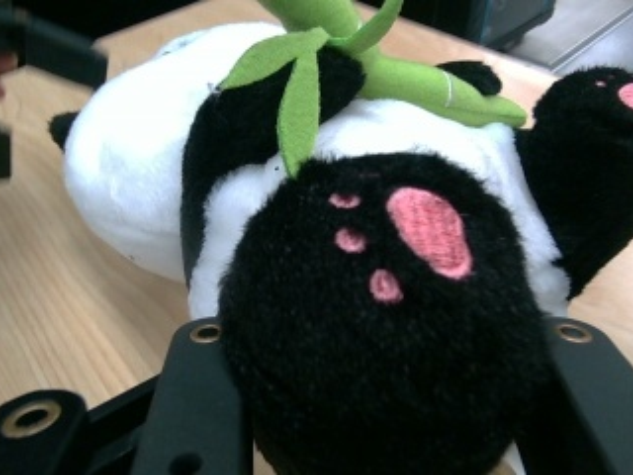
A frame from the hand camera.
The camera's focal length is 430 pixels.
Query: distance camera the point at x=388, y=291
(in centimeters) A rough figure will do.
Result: 6 cm
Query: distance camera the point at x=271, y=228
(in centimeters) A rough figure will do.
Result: 8 cm
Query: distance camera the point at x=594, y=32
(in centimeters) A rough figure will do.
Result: 170 cm
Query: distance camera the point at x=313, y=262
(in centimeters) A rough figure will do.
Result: 7 cm
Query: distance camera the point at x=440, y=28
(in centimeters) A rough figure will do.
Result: 135 cm
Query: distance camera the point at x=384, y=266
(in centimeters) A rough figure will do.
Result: 7 cm
